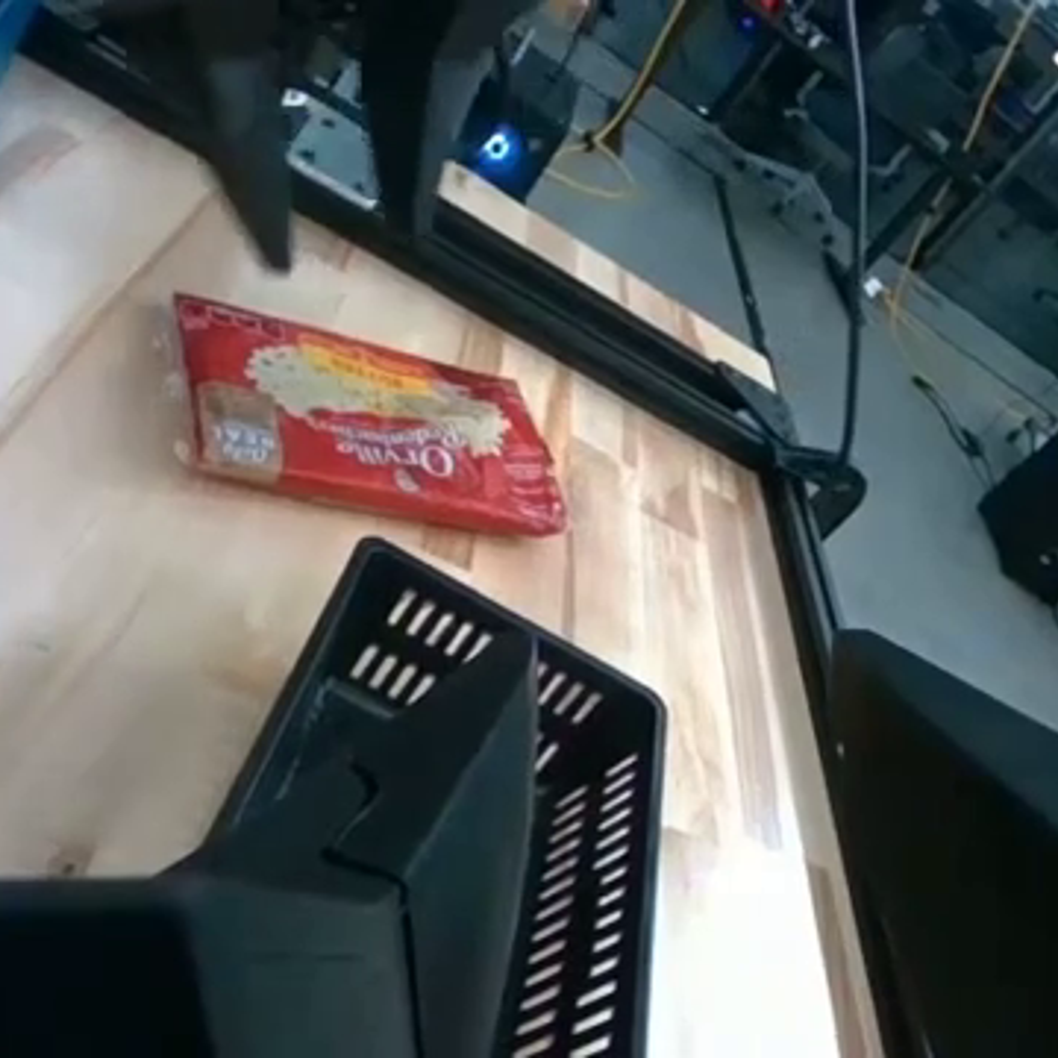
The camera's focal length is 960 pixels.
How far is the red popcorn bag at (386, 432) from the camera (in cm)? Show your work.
True size ≈ 15.3 cm
Edge pixels: (188, 381), (552, 476)
Size in the image = √((552 - 188)² + (476 - 381)²) = 376 px
Distance = focal length · true size / size in the image = 960 · 15.3 / 376 = 39.1 cm
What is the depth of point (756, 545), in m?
0.547
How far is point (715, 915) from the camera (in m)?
0.341
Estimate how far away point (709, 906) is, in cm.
34.3
